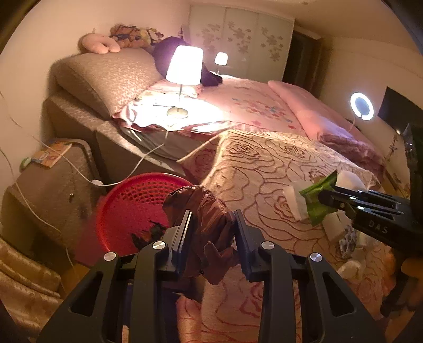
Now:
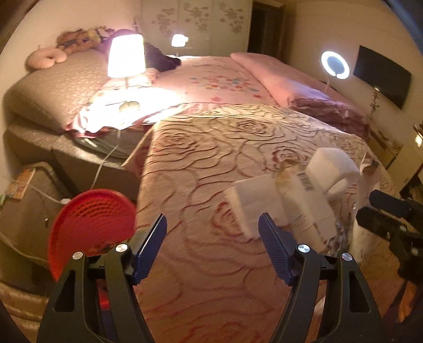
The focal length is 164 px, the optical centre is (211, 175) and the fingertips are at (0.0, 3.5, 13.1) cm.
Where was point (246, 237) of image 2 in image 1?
[295, 219]
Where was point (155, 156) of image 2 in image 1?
[231, 156]
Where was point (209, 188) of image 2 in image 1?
[271, 185]
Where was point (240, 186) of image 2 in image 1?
[296, 185]
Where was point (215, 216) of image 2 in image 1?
[276, 203]
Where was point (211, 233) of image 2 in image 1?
[274, 213]
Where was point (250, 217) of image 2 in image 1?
[301, 206]
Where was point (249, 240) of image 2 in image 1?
[297, 221]
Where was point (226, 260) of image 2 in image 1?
[283, 231]
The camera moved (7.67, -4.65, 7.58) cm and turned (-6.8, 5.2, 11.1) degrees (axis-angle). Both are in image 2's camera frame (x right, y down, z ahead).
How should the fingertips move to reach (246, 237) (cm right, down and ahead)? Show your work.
Match in image 1: (295, 219)
Lens distortion: noticeable, but triangulation still works here
Without the rotation = (295, 219) rotated by (6.8, -5.2, -11.1) degrees = (280, 183)
Disparity in y = 183 − 237 = -54 px
Pixels from centre = 183 − 175 = 8 px
Depth = (focal length × move down − pixels from centre × move ahead) ÷ disparity = (164 × (-4.65) − 8 × 7.58) ÷ (-54) = (-762.6 − 60.64) ÷ (-54) = -823.24 ÷ (-54) = 15.2 cm
Right of the camera ≈ 3.5 cm
Down from the camera ≈ 6.2 cm
Offset = (right, down, depth) − fingertips = (3.5, 6.2, 15.2) − (0.0, 3.5, 13.1) = (3.5, 2.7, 2.1) cm
Between the fingers? no
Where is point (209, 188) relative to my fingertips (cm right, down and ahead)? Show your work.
Match in image 1: (271, 185)
Lens distortion: too large to triangulate
Estimated depth ≈ 19.1 cm
Right of the camera = (x − centre x) × depth ÷ focal length = (209 − 211) × 19.1 ÷ 164 = -0.2 cm
Down from the camera = (y − centre y) × depth ÷ focal length = (188 − 175) × 19.1 ÷ 164 = 1.5 cm
Offset = (right, down, depth) − fingertips = (-0.2, 1.5, 19.1) − (0.0, 3.5, 13.1) = (-0.2, -2.0, 6.0) cm
Between the fingers? no
